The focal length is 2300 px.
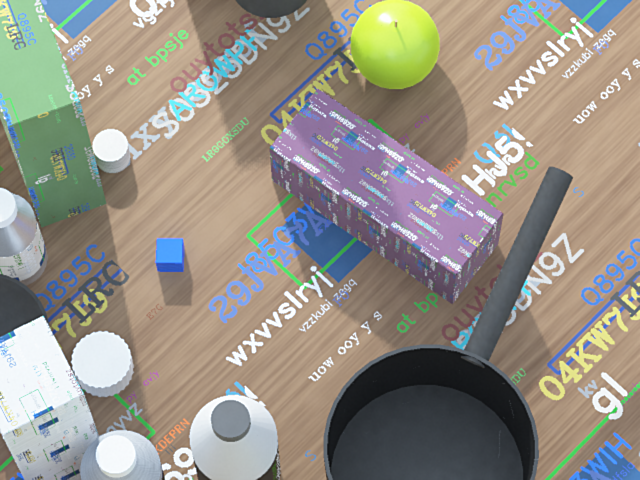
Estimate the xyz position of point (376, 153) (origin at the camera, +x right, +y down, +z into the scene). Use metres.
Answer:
(0.047, -0.072, 1.921)

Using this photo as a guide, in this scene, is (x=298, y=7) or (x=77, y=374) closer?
(x=77, y=374)

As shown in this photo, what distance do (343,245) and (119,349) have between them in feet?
0.70

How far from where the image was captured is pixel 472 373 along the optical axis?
1868 millimetres

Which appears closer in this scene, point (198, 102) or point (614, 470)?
point (614, 470)

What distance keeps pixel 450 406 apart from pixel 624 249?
0.21 m

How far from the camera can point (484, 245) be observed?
6.279ft

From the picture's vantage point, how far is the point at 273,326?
76.56 inches

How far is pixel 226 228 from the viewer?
1.98 metres

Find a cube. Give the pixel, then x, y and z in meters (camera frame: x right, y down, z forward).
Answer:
(170, 255), at (-0.127, 0.013, 1.945)

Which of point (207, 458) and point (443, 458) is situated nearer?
point (207, 458)

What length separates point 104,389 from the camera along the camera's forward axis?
1904mm

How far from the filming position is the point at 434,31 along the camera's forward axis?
6.504 feet

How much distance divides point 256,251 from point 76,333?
0.17 metres

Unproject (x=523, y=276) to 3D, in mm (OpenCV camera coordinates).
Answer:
(164, 29, 1847)

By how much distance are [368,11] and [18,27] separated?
0.33 m

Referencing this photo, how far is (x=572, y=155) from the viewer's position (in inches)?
78.67

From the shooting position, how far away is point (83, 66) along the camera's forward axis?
203.3 centimetres
